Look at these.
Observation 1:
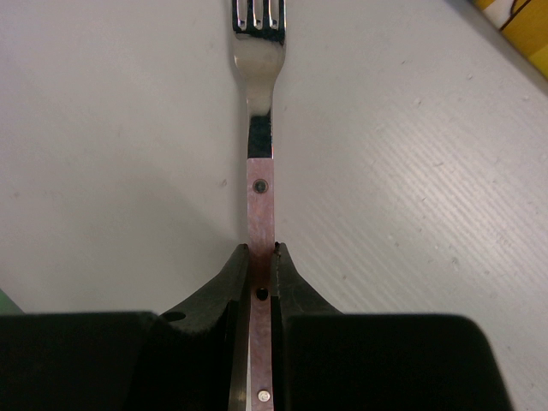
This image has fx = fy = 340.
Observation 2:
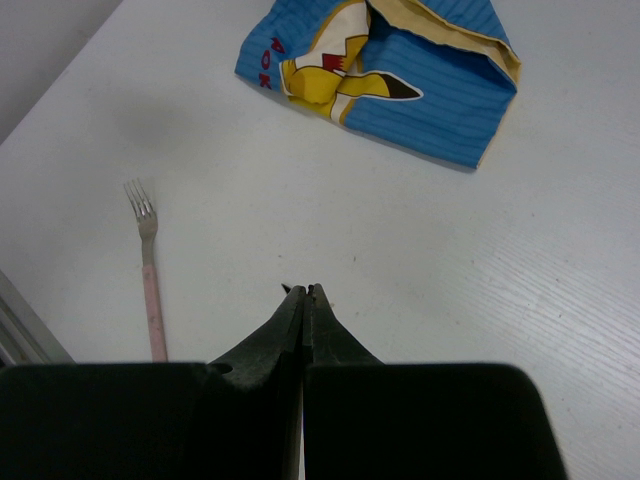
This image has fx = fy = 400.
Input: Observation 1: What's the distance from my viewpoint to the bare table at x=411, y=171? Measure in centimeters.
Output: 15.4cm
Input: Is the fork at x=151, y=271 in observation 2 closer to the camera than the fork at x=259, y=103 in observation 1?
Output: no
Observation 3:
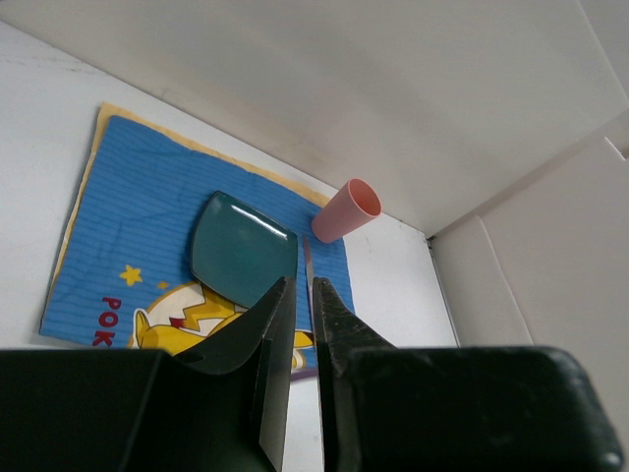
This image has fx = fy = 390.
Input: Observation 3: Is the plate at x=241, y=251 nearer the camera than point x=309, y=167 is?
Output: yes
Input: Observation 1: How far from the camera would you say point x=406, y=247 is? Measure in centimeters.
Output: 15.7cm
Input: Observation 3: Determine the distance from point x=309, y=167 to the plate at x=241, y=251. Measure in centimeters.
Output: 31.7cm
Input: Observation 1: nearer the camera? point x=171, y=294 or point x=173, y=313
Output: point x=173, y=313
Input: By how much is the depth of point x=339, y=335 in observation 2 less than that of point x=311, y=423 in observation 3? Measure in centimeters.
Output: 46.0cm
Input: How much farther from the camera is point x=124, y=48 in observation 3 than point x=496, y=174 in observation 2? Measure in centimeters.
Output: 24.5cm
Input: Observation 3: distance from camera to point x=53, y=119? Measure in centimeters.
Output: 51.5cm
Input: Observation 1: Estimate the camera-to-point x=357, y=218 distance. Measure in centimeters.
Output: 15.6cm
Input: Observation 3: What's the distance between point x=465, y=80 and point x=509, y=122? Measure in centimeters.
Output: 17.2cm
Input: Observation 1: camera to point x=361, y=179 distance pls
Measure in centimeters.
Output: 15.5cm
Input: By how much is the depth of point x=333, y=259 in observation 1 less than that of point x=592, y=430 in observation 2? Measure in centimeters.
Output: 11.7cm
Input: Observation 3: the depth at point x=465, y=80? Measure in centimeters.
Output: 70.5cm
